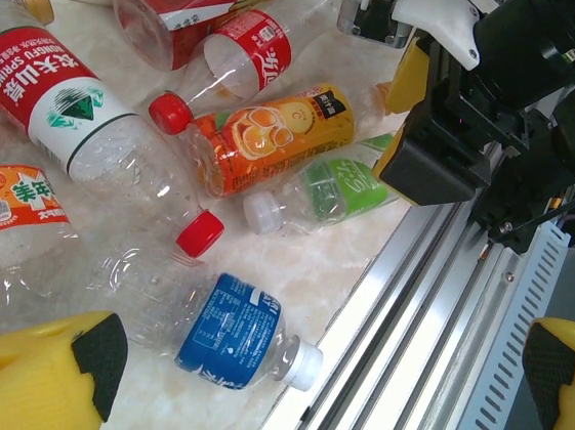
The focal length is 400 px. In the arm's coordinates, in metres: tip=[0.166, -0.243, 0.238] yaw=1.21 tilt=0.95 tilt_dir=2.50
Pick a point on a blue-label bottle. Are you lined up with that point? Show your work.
Blue-label bottle: at (231, 333)
Going straight down, the gripper lands at: (221, 360)
Gap right in the image ≈ 0.004 m
Gap up in the image ≈ 0.015 m
Image right, in the arm's axes = (cos(yaw), sin(yaw)) = (cos(1.21), sin(1.21)) = (0.353, 0.936)
Image up, in the arm's axes = (-sin(yaw), cos(yaw)) = (-0.936, 0.353)
Move = gap right * image right + gap up * image up = 0.004 * (0.353, 0.936) + 0.015 * (-0.936, 0.353) = (-0.013, 0.009) m
New position = tip + move = (0.166, -0.243) + (-0.013, 0.009) = (0.153, -0.234) m
Length of the move = sqrt((-0.013)^2 + 0.009^2) = 0.016 m
Lined up (within 0.02 m)? 0.016 < 0.02, so yes
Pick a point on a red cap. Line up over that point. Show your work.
Red cap: at (200, 233)
Going straight down, the gripper lands at: (221, 360)
Gap right in the image ≈ -0.021 m
Gap up in the image ≈ 0.080 m
Image right, in the arm's axes = (cos(yaw), sin(yaw)) = (cos(1.21), sin(1.21)) = (0.353, 0.936)
Image up, in the arm's axes = (-sin(yaw), cos(yaw)) = (-0.936, 0.353)
Move = gap right * image right + gap up * image up = -0.021 * (0.353, 0.936) + 0.080 * (-0.936, 0.353) = (-0.082, 0.009) m
New position = tip + move = (0.166, -0.243) + (-0.082, 0.009) = (0.084, -0.234) m
Length of the move = sqrt((-0.082)^2 + 0.009^2) = 0.082 m
Lined up before the move (within 0.02 m)? 0.082 >= 0.02, so no
